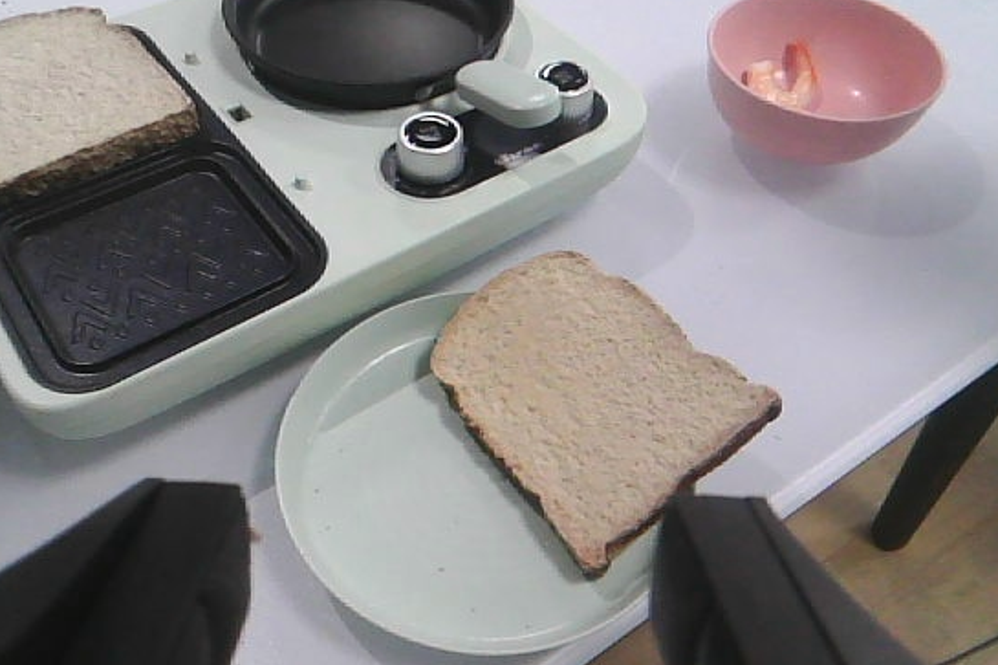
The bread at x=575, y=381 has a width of 13.3 cm.
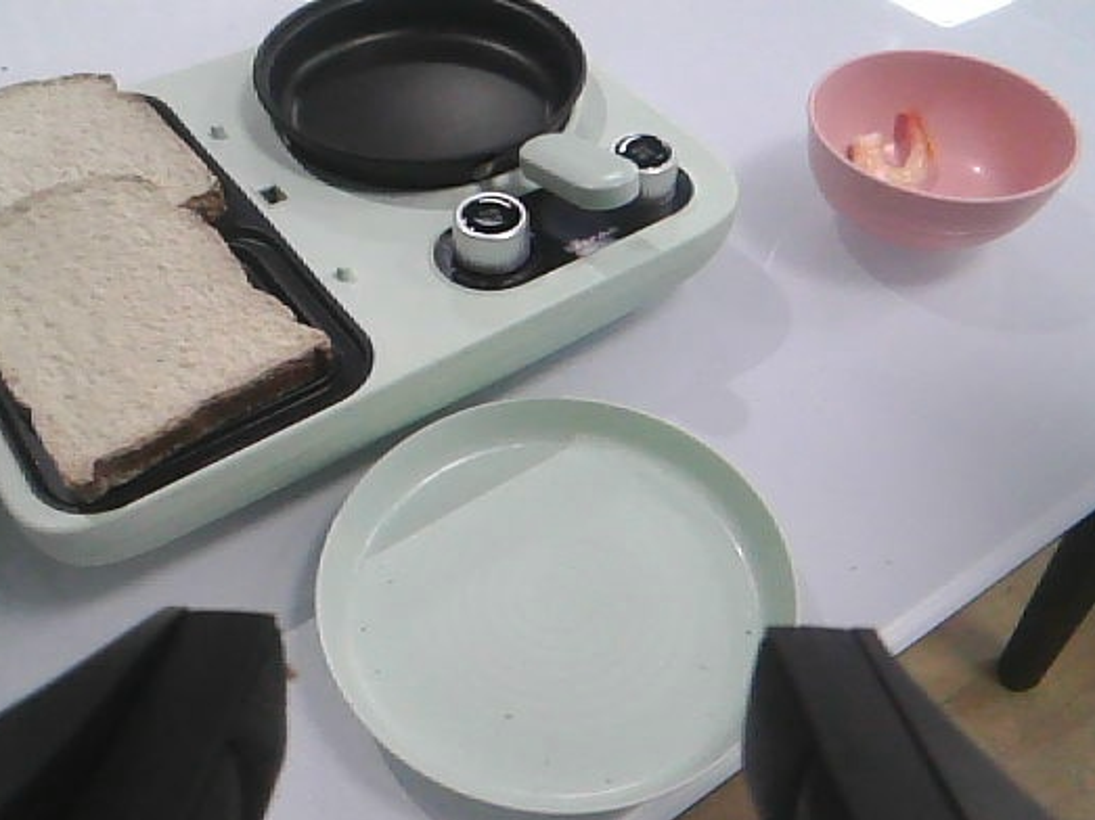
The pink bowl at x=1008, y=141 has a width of 13.2 cm.
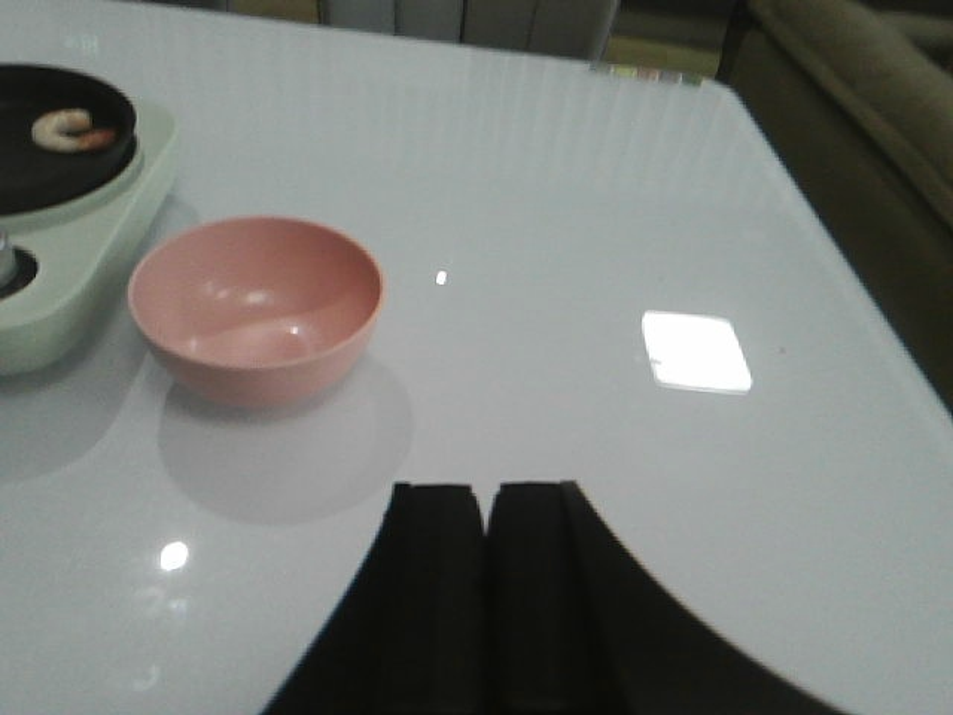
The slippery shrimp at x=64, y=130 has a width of 5.1 cm.
